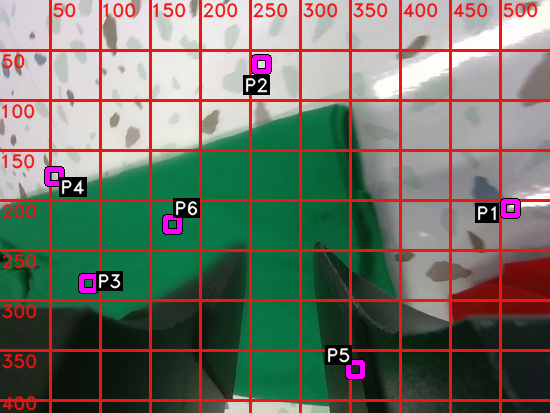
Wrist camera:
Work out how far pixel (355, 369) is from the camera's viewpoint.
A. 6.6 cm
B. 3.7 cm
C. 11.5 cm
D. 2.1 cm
A.
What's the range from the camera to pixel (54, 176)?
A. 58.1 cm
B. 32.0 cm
B.
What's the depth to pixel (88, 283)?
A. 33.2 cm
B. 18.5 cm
A.
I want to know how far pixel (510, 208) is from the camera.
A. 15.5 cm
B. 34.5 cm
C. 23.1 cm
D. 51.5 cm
A.
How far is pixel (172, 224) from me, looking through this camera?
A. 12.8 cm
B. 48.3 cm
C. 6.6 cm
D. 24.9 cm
D.
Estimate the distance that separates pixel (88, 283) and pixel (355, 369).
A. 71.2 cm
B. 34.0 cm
B.
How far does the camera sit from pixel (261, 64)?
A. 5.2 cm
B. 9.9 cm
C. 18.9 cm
C.
